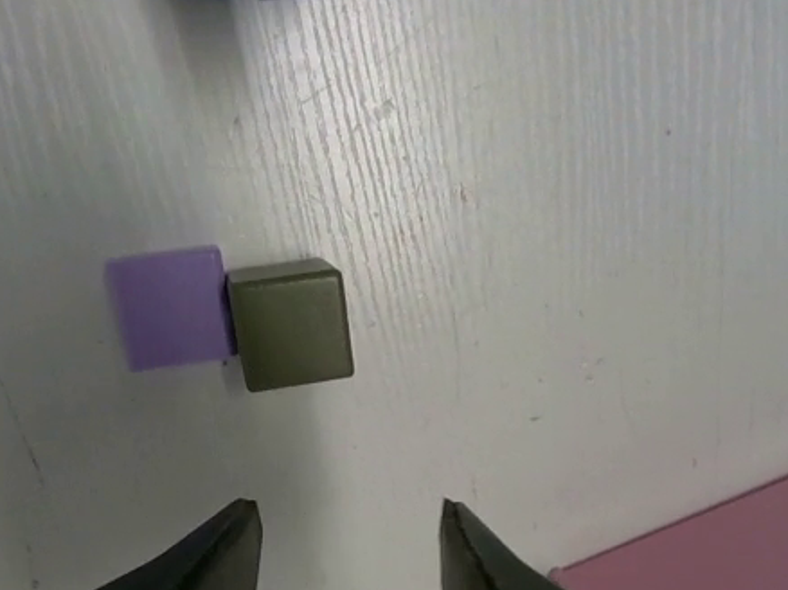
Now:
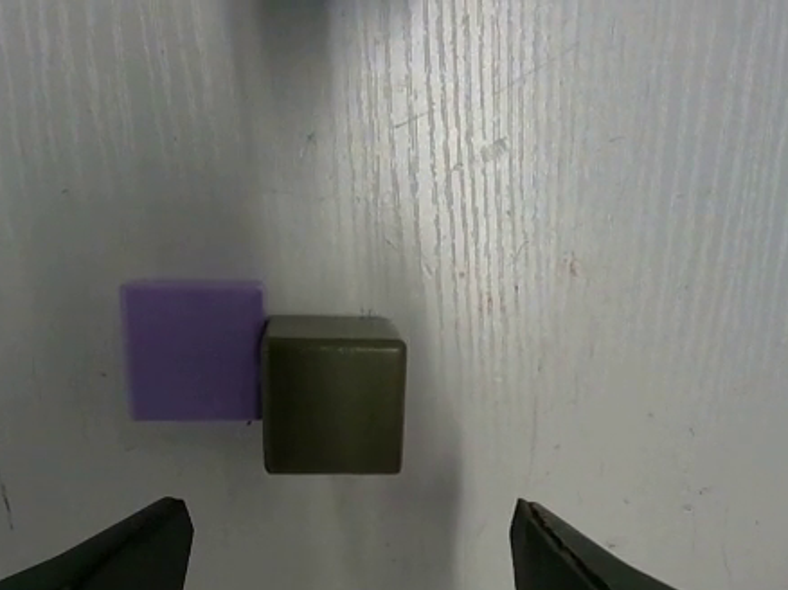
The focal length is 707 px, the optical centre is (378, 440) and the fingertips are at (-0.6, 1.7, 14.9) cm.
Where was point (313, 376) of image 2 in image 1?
[274, 311]
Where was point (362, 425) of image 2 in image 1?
[318, 343]
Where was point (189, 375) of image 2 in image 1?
[173, 327]
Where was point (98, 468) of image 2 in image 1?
[107, 419]
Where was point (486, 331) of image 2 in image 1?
[403, 258]
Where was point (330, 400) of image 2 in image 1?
[290, 327]
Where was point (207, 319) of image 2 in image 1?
[180, 280]
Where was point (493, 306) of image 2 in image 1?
[405, 236]
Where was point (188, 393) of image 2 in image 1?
[174, 342]
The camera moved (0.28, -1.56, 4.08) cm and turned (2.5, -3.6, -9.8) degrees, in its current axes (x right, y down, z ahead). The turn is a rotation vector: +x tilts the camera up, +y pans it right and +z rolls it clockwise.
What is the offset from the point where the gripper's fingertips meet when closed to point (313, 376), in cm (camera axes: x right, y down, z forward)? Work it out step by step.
Same point in image 1: (274, 311)
Lens distortion: small
Corrected for the turn = (274, 311) rotated by (-2.5, 3.6, 9.8) degrees = (340, 331)
Shift in y = 331 - 376 = -45 px
Pixels from centre = 331 - 440 = -109 px
Depth = (focal length * move down - pixels from centre * move ahead) / shift = (707 * (-1.56) - (-109) * 4.08) / (-45) = (-1102.92 - (-444.72)) / (-45) = -658.2 / (-45) = 14.6 cm
Right of the camera = (x - centre x) * depth / focal length = (313 - 378) * 14.6 / 707 = -1.3 cm
Down from the camera = (y - centre y) * depth / focal length = (376 - 440) * 14.6 / 707 = -1.3 cm
From the fingertips = (right, down, depth) - fingertips = (-1.3, -1.3, 14.6) - (-0.6, 1.7, 14.9) = (-0.7, -3.0, -0.3) cm
Between the fingers? no
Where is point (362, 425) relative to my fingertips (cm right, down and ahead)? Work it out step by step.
Same point in image 1: (318, 343)
Lens distortion: small
Corrected for the turn = (318, 343) rotated by (-2.5, 3.6, 9.8) degrees = (377, 369)
Shift in y = 369 - 425 = -56 px
Pixels from centre = 369 - 440 = -71 px
Depth = (focal length * move down - pixels from centre * move ahead) / shift = (707 * (-1.56) - (-71) * 4.08) / (-56) = (-1102.92 - (-289.68)) / (-56) = -813.24 / (-56) = 14.5 cm
Right of the camera = (x - centre x) * depth / focal length = (362 - 378) * 14.5 / 707 = -0.3 cm
Down from the camera = (y - centre y) * depth / focal length = (425 - 440) * 14.5 / 707 = -0.3 cm
From the fingertips = (right, down, depth) - fingertips = (-0.3, -0.3, 14.5) - (-0.6, 1.7, 14.9) = (0.3, -2.0, -0.4) cm
Between the fingers? maybe
